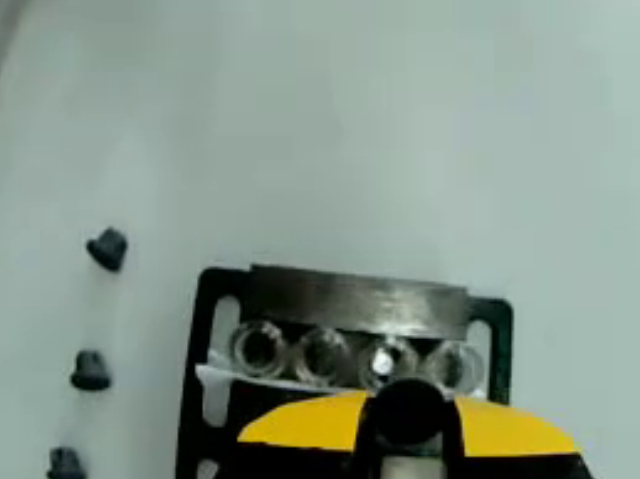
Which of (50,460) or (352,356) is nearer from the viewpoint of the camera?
(352,356)

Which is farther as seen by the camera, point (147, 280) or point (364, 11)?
point (364, 11)

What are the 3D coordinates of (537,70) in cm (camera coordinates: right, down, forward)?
(11.7, -9.0, 25.5)

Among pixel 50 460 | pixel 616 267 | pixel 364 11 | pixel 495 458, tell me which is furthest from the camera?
pixel 364 11

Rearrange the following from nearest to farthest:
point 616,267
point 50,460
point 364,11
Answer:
point 50,460, point 616,267, point 364,11

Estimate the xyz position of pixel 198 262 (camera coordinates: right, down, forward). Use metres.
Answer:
(-0.055, 0.012, 0.235)

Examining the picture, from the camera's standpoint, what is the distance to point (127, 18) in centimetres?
26.9

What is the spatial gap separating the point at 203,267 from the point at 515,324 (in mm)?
142

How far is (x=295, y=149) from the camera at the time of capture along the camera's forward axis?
9.71 inches

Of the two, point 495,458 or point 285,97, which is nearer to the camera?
point 495,458

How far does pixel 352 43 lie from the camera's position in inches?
10.28

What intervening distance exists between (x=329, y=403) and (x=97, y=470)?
6.60 inches

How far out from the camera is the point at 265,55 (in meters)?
0.26

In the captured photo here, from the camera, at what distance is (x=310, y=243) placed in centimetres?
23.6

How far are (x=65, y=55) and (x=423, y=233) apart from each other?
22.1cm

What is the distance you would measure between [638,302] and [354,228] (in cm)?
14.5

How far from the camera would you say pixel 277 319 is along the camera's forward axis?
183mm

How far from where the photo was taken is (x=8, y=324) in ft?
0.75

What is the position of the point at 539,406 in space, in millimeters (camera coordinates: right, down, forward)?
(95, 79, 214)

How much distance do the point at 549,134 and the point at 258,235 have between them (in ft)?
0.51

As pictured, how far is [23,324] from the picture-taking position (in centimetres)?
22.8

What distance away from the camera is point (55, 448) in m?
0.21

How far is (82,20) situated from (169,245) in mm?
151
